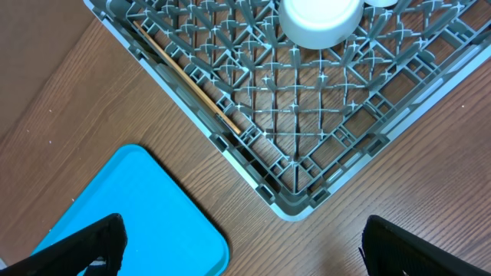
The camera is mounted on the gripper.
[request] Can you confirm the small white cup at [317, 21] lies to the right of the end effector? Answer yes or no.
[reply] Yes.
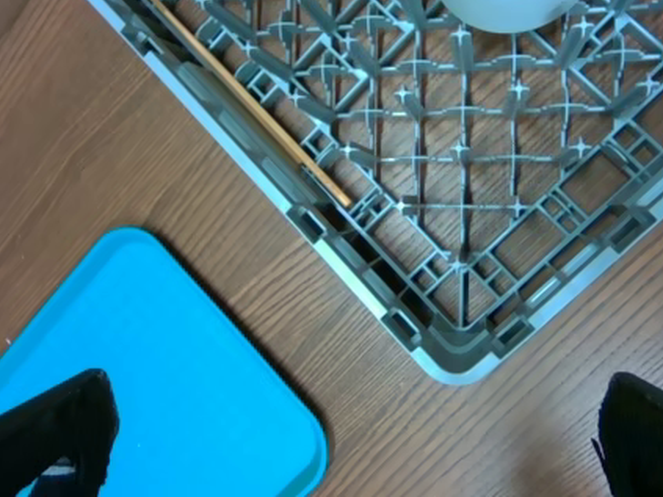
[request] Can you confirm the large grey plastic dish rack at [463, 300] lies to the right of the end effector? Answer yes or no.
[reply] Yes.
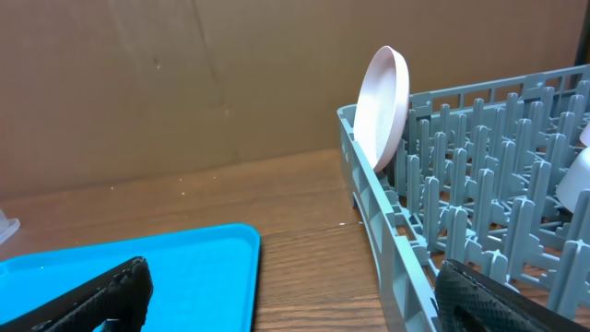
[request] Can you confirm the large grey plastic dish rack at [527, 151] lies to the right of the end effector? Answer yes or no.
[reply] Yes.
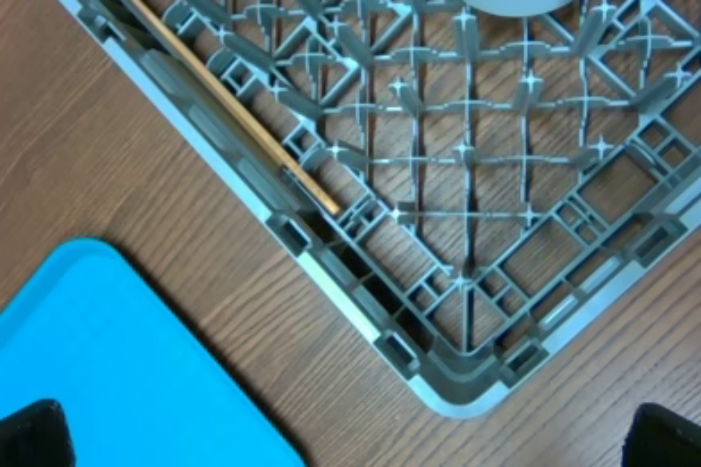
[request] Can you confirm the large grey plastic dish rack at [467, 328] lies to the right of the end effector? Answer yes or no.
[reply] Yes.
